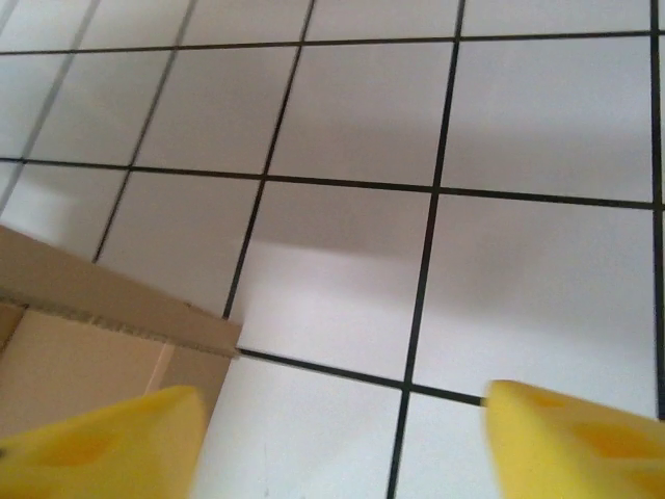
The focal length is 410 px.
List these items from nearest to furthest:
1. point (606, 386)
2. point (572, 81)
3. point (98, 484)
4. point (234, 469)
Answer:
1. point (98, 484)
2. point (606, 386)
3. point (234, 469)
4. point (572, 81)

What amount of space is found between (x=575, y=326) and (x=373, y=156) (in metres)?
0.131

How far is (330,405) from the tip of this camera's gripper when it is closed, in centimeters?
10.7

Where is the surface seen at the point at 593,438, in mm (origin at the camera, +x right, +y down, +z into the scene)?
(44, 31, 68)

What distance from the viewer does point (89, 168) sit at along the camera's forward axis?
28.2 cm

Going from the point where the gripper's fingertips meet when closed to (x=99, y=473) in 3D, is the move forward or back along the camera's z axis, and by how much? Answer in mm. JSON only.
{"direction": "back", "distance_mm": 35}

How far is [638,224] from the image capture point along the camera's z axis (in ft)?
0.610

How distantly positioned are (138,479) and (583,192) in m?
0.211

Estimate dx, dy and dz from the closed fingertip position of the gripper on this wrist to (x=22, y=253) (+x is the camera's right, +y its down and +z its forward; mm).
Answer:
(-83, -35, 14)

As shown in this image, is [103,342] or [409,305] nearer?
[409,305]

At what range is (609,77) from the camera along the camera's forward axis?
212mm

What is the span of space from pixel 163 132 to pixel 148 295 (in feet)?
0.554

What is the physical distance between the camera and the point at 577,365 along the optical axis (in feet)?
0.571

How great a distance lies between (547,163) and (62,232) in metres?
0.296

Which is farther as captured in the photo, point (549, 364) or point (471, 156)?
point (471, 156)

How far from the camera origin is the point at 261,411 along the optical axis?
20.1 cm

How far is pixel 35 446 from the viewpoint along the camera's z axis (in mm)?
65

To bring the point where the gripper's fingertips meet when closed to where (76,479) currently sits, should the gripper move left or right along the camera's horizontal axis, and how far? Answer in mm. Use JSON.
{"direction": "left", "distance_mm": 37}

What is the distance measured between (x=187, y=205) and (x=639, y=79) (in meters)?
0.256

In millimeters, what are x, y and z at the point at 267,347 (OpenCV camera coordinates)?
(-33, 48, 210)

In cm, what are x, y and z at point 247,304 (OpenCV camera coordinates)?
(-4.5, 2.7, 22.1)

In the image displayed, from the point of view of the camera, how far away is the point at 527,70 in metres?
0.224

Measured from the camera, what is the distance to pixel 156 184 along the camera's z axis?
0.263m

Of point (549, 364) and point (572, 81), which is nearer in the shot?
point (549, 364)

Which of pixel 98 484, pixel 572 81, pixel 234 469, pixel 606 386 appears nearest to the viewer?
pixel 98 484

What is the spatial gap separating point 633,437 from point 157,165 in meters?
0.274

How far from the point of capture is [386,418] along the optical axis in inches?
7.33
